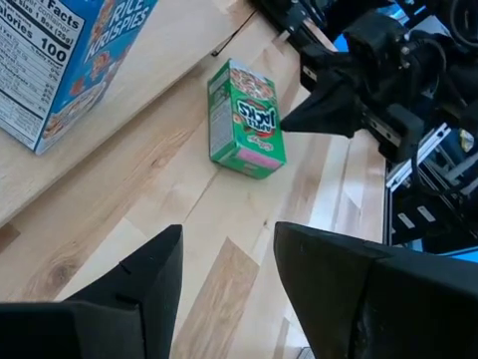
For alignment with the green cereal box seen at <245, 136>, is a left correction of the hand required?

No

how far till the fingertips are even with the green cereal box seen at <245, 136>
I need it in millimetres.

Approx. 223 mm

